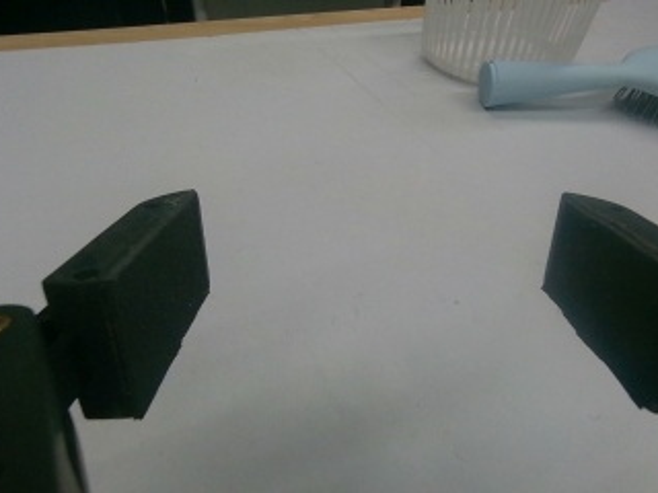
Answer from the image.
Need the closer of the spot at pixel (484, 114) and the spot at pixel (83, 159) to the camera. Use a full sentence.
Answer: In the depth comparison of the spot at pixel (484, 114) and the spot at pixel (83, 159), the closer one is the spot at pixel (83, 159).
Need the closer of the brush located at (638, 79) and the spot at pixel (144, 181) to the camera. Use a full sentence.
Answer: In the depth comparison of the brush located at (638, 79) and the spot at pixel (144, 181), the closer one is the spot at pixel (144, 181).
Need the closer of the spot at pixel (190, 307) and the spot at pixel (348, 292) to the camera. Use a full sentence.
Answer: In the depth comparison of the spot at pixel (190, 307) and the spot at pixel (348, 292), the closer one is the spot at pixel (190, 307).
